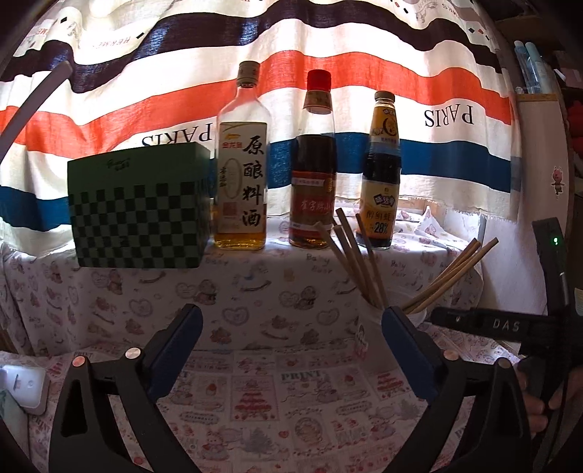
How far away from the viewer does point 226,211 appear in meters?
0.265

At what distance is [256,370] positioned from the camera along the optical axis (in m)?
0.258

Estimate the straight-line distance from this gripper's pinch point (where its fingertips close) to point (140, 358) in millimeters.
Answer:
89

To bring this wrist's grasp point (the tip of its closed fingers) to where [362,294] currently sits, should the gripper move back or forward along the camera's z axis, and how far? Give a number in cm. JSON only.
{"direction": "forward", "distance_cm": 11.4}

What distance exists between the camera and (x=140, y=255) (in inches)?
8.06

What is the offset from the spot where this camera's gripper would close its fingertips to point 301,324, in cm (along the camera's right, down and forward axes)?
(1.6, 8.1, 17.3)

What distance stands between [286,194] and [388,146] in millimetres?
162

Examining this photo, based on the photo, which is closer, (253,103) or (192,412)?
(192,412)

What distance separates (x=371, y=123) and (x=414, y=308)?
0.267 metres

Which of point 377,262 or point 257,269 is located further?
point 377,262

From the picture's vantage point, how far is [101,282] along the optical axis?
0.217m

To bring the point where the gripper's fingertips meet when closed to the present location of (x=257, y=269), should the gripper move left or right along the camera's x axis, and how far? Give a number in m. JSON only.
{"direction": "left", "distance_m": 0.039}

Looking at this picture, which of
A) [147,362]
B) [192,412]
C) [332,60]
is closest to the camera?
[147,362]

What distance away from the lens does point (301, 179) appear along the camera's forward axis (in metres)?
0.281

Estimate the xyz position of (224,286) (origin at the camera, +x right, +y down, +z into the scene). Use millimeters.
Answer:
(-80, 54, 262)

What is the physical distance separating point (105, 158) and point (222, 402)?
0.296 m

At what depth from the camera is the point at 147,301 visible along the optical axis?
9.46 inches

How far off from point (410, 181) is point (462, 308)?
1.057 feet

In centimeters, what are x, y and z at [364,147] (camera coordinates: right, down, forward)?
(11.0, -14.3, 30.0)

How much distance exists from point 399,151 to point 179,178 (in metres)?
0.289

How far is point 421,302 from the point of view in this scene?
0.808 feet

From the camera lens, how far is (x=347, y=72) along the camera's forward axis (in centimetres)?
26.1

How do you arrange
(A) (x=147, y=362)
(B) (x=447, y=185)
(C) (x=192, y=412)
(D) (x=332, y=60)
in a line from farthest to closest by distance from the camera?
(B) (x=447, y=185) > (D) (x=332, y=60) > (C) (x=192, y=412) > (A) (x=147, y=362)

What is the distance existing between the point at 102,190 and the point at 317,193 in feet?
0.844

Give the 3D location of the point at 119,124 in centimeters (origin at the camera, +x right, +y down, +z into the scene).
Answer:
(-23.8, -16.6, 21.1)

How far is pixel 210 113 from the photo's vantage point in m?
0.299

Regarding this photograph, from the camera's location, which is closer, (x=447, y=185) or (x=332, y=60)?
(x=332, y=60)
